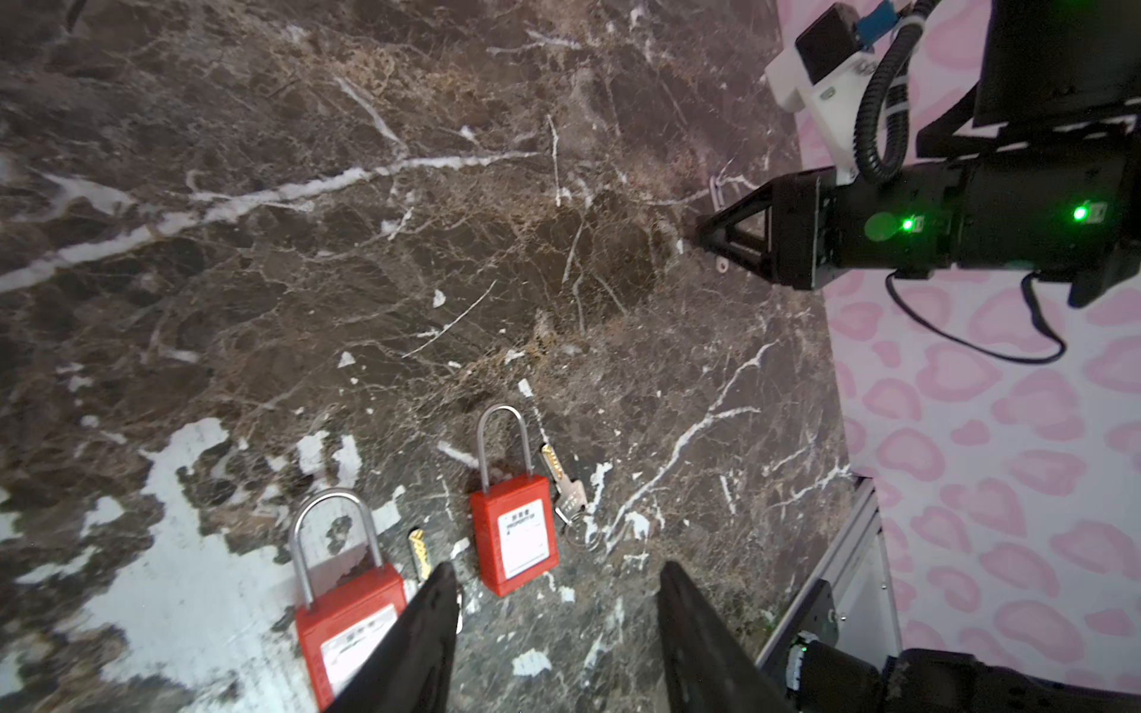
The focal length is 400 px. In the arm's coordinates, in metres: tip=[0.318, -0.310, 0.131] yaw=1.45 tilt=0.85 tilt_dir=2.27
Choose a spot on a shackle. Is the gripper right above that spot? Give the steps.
Shackle: at (330, 494)
Spot straight below the gripper: (394, 497)
Gap right in the image ≈ -0.028 m
Gap up in the image ≈ 0.008 m
Image right, in the arm's axes = (cos(yaw), sin(yaw)) = (cos(1.45), sin(1.45)) = (0.121, 0.993)
Image up, in the arm's axes = (-sin(yaw), cos(yaw)) = (-0.993, 0.121)
Move = gap right × image right + gap up × image up = -0.028 × (0.121, 0.993) + 0.008 × (-0.993, 0.121) = (-0.011, -0.027) m
Target = tip + move = (0.318, -0.310) + (-0.011, -0.027) = (0.307, -0.337) m
Length of the move = √((-0.011)² + (-0.027)²) = 0.029 m
Lined up (within 0.02 m)? 0.029 ≥ 0.02, so no
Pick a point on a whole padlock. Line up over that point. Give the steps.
Whole padlock: at (513, 518)
Spot straight below the gripper: (394, 497)
Gap right in the image ≈ 0.053 m
Gap up in the image ≈ -0.013 m
Image right, in the arm's axes = (cos(yaw), sin(yaw)) = (cos(1.45), sin(1.45)) = (0.121, 0.993)
Image up, in the arm's axes = (-sin(yaw), cos(yaw)) = (-0.993, 0.121)
Move = gap right × image right + gap up × image up = 0.053 × (0.121, 0.993) + (-0.013) × (-0.993, 0.121) = (0.019, 0.051) m
Target = tip + move = (0.318, -0.310) + (0.019, 0.051) = (0.337, -0.259) m
Length of the move = √(0.019² + 0.051²) = 0.054 m
Lined up before moving (within 0.02 m)? 0.054 ≥ 0.02, so no
